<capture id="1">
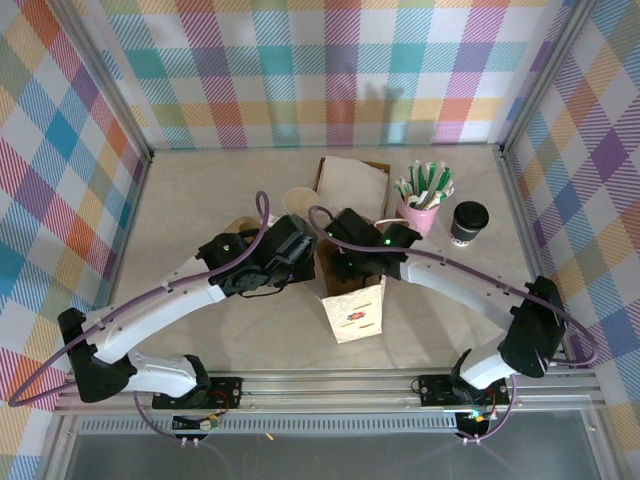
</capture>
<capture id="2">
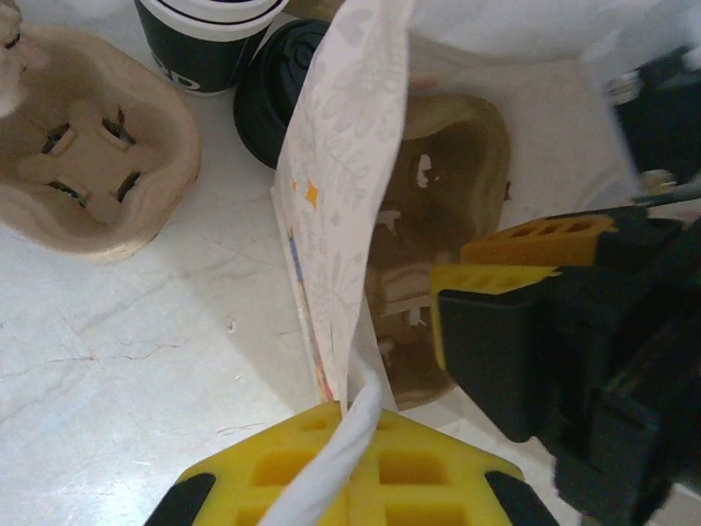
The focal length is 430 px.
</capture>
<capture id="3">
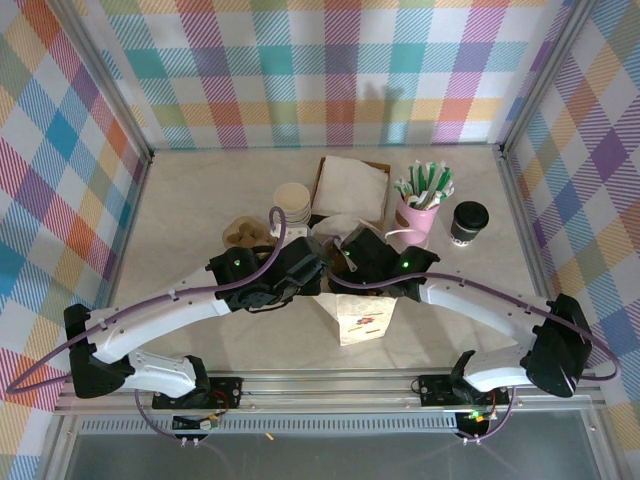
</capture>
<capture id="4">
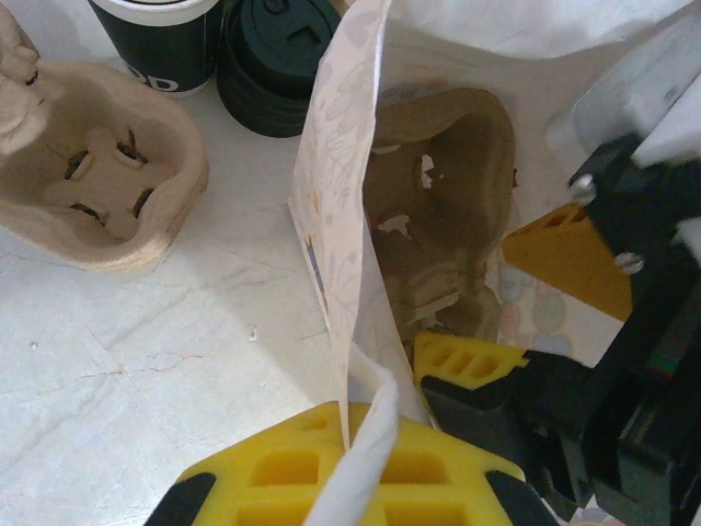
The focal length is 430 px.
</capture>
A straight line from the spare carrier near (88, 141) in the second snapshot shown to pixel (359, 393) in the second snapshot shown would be 0.25 metres long.
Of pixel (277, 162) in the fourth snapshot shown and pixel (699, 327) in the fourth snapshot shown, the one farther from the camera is pixel (277, 162) in the fourth snapshot shown.
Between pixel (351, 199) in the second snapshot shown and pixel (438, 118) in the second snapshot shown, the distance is 0.13 metres.
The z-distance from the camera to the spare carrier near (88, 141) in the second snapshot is 0.25 metres.
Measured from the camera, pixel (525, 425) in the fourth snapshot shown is 0.12 metres away.
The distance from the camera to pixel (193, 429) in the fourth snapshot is 0.29 metres.
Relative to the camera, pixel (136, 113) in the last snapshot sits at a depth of 0.25 metres.
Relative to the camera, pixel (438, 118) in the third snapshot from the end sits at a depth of 0.20 metres.
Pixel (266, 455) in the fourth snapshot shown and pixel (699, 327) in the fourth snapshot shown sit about 0.11 metres from each other.
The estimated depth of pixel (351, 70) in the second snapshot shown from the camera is 0.10 metres.
